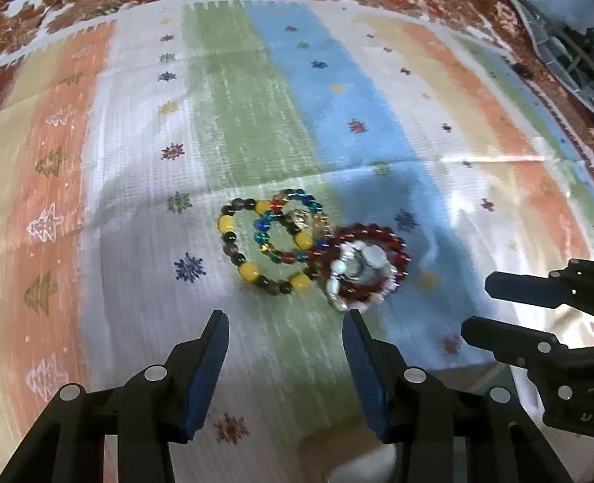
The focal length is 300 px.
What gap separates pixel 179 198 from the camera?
233 mm

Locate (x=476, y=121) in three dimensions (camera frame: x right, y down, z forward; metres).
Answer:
(0.281, -0.187, 0.380)

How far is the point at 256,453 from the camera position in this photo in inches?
6.54

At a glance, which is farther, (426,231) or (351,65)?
(351,65)

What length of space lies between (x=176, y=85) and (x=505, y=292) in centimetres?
36.2

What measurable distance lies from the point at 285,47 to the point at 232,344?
37.6cm

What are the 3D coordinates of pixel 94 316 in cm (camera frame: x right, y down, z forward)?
(-14.7, 5.4, 17.8)

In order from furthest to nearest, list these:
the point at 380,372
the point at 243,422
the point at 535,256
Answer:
the point at 535,256 → the point at 243,422 → the point at 380,372

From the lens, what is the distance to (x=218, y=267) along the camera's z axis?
0.712ft

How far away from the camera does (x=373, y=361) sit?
8.5 centimetres

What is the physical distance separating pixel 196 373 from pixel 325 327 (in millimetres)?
150

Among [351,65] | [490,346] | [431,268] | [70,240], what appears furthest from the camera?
[351,65]

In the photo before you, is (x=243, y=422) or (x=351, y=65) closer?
(x=243, y=422)

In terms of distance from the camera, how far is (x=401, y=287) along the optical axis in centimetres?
24.1

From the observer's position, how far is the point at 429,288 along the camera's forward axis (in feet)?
0.802

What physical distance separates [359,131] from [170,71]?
0.236 meters

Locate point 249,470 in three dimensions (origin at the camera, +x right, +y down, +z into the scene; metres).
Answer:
(-0.031, 0.155, 0.159)

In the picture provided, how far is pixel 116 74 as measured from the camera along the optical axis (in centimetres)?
28.2

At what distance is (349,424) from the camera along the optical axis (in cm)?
18.6

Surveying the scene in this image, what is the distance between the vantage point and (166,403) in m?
0.066

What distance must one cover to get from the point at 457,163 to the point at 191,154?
0.300m

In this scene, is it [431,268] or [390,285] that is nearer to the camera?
[390,285]

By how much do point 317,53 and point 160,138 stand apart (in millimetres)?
251
